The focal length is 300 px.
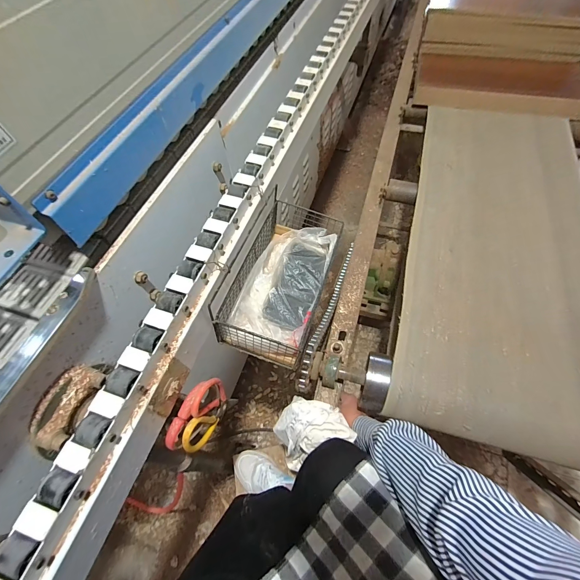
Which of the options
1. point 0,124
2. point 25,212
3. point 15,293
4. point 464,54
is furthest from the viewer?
point 464,54

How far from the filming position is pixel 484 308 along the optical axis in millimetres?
571

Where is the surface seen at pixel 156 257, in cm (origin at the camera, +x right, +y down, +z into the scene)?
(-21.9, -5.1, 50.3)

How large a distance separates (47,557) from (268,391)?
96.1cm

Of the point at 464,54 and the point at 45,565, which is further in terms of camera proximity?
the point at 464,54

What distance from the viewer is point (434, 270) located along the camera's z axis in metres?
0.621

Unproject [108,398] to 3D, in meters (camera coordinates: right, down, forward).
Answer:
(-0.181, 0.110, 0.302)

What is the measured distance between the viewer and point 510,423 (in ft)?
1.534

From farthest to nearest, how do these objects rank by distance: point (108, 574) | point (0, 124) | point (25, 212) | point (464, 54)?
point (464, 54), point (108, 574), point (25, 212), point (0, 124)

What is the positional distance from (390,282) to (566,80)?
0.903 m

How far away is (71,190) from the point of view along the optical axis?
35.5 cm

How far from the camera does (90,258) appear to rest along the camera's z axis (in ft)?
1.317

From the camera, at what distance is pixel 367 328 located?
1.331m

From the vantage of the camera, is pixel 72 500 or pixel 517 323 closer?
pixel 72 500

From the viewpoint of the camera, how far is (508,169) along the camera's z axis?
792 mm

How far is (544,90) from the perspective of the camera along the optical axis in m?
1.069

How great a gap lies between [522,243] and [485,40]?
899 mm

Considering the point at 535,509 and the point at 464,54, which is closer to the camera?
the point at 535,509

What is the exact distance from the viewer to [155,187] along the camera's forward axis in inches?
19.28

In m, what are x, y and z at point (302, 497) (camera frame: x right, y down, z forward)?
(0.021, 0.338, 0.478)

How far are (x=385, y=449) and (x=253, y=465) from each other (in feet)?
1.561

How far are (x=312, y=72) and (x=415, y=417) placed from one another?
69.5 cm

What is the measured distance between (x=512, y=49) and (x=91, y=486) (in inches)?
62.90
